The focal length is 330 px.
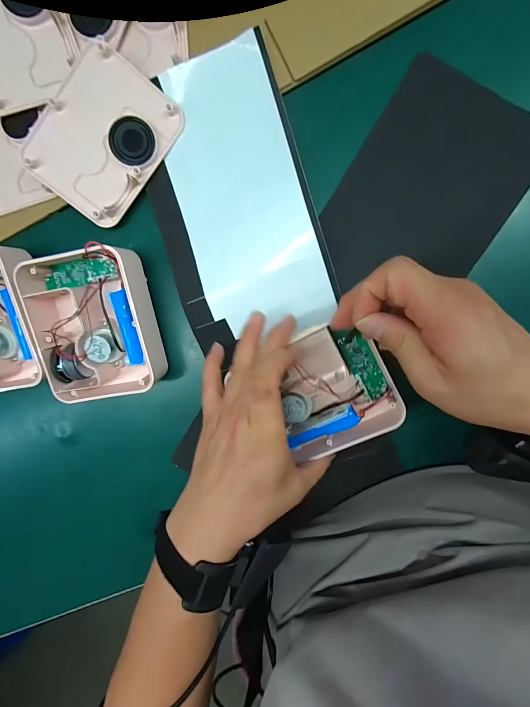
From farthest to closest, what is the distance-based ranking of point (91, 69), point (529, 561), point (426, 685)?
point (91, 69)
point (529, 561)
point (426, 685)

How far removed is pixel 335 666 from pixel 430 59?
0.45 metres

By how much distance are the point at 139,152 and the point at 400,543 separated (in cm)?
39.5

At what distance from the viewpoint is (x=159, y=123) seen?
11.47 inches

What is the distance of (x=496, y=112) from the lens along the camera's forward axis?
0.27m

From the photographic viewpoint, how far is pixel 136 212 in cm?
31.3

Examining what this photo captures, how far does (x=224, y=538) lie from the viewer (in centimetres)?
22.2

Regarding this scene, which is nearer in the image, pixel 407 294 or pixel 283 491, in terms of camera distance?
pixel 407 294

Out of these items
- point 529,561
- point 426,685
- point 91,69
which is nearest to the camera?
point 426,685

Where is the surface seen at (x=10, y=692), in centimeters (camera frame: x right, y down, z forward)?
(-90.9, 121.0, 116.6)

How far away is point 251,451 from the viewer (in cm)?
22.0

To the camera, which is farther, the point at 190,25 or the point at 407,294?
the point at 190,25

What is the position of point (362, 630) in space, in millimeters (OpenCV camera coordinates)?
(59, 167, 198)

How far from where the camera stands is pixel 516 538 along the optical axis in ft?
0.78

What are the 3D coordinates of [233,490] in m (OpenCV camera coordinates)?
(-0.022, 0.093, 0.222)

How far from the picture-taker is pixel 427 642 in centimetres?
17.4

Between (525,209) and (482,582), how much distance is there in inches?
11.42

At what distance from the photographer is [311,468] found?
0.861 ft

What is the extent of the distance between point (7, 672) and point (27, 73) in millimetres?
1782

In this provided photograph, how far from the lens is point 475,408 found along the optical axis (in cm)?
18.2

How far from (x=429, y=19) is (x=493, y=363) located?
0.31 meters

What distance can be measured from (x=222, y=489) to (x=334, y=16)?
0.41 meters

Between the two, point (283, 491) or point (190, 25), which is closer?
point (283, 491)
